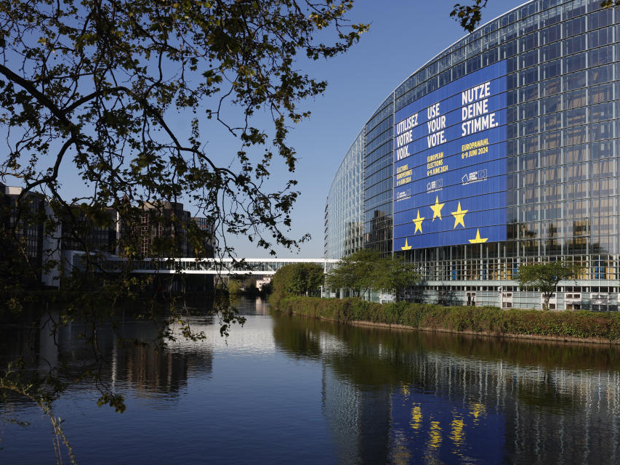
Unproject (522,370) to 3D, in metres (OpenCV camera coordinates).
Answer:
(17.05, 11.07, 47.70)

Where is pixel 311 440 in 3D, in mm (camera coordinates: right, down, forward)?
(65, 9826, 27893)

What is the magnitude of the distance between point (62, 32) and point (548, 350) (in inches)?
2311

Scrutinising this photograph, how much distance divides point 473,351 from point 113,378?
34.9 metres

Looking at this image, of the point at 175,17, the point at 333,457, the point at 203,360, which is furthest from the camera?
the point at 203,360

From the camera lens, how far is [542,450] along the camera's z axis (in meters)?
26.4

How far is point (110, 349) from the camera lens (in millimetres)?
55034

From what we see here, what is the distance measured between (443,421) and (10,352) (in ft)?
121

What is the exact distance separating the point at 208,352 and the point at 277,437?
93.3 feet

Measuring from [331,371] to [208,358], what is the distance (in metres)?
11.7

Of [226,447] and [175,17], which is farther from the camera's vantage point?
[226,447]

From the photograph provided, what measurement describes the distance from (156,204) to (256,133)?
2.17m

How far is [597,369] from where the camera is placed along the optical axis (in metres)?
48.2

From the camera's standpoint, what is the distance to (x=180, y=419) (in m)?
30.6

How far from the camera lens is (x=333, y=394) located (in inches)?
1498

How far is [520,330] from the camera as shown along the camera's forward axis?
2822 inches

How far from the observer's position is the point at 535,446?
88.9ft

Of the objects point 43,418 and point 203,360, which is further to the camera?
point 203,360

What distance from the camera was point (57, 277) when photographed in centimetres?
1165

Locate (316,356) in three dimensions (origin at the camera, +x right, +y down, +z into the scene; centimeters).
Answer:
(61, 1164, 5551)

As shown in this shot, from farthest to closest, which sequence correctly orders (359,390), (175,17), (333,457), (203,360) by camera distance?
(203,360) → (359,390) → (333,457) → (175,17)

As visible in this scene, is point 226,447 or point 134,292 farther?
point 226,447

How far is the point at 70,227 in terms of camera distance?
10847 mm
